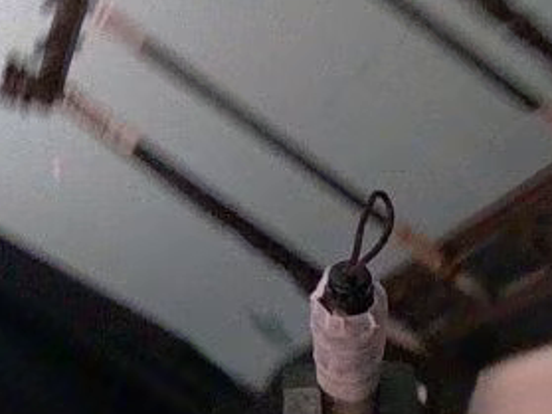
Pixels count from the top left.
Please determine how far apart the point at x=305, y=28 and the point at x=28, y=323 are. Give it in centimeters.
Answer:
Somewhere around 72.0 cm.
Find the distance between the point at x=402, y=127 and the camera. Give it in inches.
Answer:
About 23.8 in from the camera.
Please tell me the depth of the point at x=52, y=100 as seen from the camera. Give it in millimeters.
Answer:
474 mm from the camera.
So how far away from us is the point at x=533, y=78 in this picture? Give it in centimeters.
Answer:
Around 50.9 cm.
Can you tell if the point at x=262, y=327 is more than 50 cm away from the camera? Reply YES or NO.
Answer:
YES.
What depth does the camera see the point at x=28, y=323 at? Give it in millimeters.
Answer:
I'd estimate 1116 mm.
